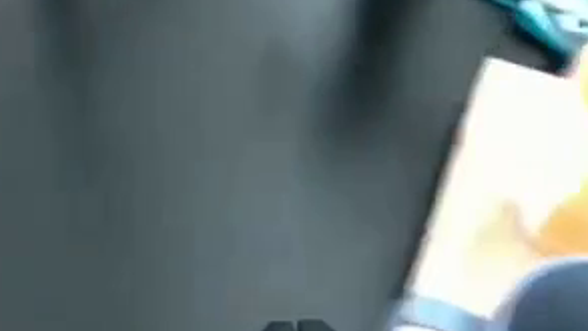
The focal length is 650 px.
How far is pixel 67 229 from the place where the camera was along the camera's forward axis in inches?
15.47

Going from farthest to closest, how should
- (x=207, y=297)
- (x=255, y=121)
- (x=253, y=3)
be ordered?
1. (x=253, y=3)
2. (x=255, y=121)
3. (x=207, y=297)

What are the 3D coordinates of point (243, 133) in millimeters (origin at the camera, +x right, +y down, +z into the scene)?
(-35, -21, 447)

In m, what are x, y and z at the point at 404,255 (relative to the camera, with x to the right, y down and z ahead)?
(0.067, 0.056, 0.407)

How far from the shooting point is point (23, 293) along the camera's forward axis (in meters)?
0.366

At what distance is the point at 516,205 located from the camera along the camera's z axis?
1.261ft

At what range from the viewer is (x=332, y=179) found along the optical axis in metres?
0.433

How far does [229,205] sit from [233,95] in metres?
0.091

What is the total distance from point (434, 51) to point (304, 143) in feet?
0.434

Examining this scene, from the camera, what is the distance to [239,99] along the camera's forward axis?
1.522 ft

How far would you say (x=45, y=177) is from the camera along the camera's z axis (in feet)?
1.352

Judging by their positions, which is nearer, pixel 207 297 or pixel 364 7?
pixel 207 297

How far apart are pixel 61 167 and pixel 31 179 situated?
0.021 meters

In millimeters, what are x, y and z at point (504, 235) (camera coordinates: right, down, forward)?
(116, 40, 373)

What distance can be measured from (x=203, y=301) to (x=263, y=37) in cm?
21.6

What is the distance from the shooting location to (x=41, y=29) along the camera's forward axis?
483 millimetres

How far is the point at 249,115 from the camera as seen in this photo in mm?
457

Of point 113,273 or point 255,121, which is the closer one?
point 113,273

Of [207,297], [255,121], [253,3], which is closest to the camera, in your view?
[207,297]

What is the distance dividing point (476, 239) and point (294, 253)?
0.105m

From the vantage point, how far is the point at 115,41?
1.587 ft

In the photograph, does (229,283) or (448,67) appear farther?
(448,67)

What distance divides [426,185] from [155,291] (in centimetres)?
18.8
